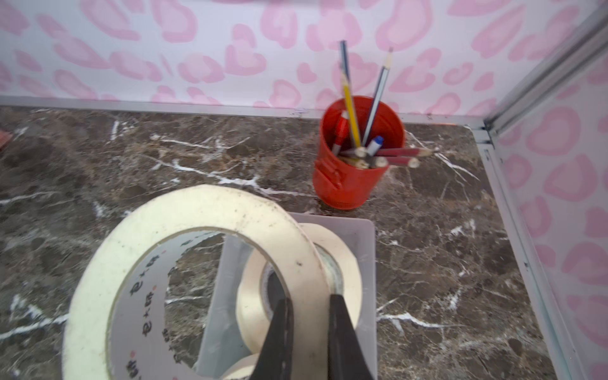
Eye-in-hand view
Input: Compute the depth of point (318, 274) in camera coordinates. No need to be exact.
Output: about 9 centimeters
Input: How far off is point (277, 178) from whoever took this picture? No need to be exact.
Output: about 33 centimeters
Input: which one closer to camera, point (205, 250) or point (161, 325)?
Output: point (161, 325)
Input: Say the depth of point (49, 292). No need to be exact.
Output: about 26 centimeters
